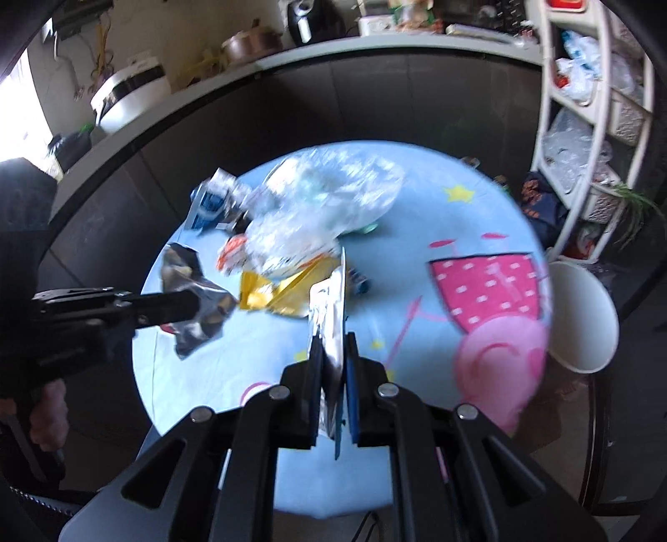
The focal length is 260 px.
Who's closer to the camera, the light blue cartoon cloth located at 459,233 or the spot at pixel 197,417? The spot at pixel 197,417.
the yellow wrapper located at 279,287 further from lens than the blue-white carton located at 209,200 No.
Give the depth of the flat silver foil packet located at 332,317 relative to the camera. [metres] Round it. Roughly 0.12 metres.
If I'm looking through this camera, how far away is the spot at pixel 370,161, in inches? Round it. Roughly 9 inches.
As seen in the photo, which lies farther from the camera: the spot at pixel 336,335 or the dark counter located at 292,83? The dark counter located at 292,83.
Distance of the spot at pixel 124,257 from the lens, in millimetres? Roughly 470 millimetres.
